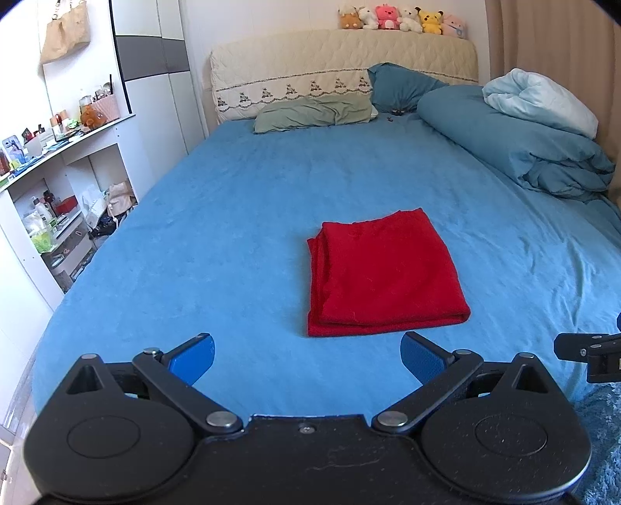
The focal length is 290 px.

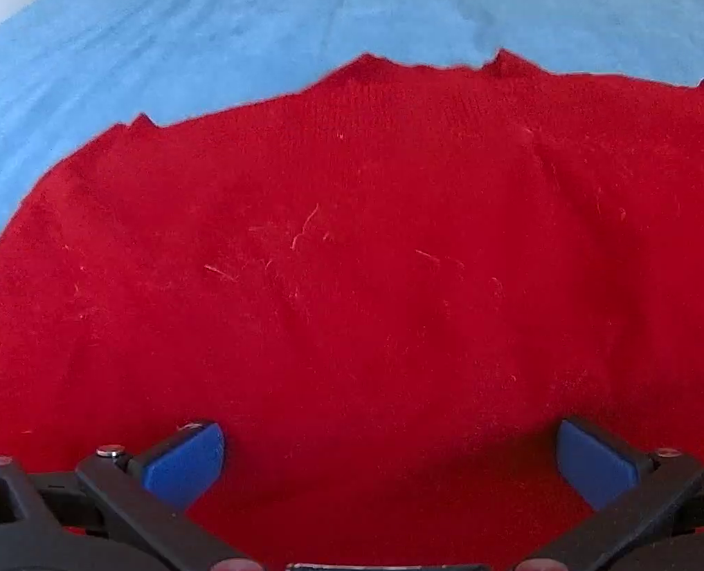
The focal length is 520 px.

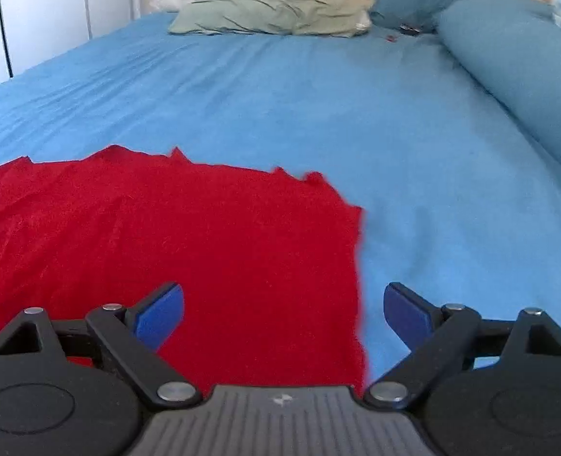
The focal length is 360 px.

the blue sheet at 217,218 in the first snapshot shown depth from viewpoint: 65 cm
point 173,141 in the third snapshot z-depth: 39 cm
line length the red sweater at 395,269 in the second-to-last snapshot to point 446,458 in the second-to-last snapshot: 6 cm
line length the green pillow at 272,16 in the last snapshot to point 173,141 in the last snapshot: 79 cm
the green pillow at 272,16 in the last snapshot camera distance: 95 cm
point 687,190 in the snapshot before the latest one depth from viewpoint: 15 cm
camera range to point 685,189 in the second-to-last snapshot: 15 cm
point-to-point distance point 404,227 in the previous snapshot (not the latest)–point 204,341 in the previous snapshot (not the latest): 7 cm
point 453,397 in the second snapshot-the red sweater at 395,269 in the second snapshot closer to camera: Point 453,397 in the second snapshot
